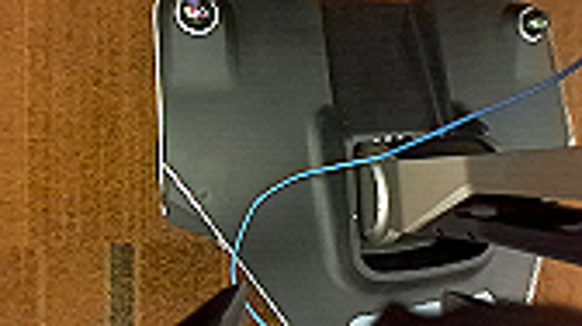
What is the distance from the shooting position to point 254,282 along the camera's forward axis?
1.232 ft

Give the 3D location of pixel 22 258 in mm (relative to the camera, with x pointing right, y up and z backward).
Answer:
(-512, -182, -600)

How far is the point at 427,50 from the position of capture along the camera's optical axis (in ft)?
1.659

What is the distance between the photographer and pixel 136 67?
648 millimetres

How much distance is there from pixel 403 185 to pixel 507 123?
0.311 m

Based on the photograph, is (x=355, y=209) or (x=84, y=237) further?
(x=84, y=237)

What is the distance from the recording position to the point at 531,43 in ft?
1.739

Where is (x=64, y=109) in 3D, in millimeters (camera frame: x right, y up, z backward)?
(-447, 106, -619)

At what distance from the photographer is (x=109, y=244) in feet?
2.071

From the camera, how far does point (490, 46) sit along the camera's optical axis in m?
0.511

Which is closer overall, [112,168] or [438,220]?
[438,220]

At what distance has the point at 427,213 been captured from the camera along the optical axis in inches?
11.66

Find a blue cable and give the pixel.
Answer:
(313, 171)

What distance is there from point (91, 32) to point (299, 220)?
576mm

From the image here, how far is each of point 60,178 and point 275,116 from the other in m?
0.482

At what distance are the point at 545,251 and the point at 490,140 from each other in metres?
0.223

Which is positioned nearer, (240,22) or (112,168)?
(240,22)

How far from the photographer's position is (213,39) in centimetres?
41.1
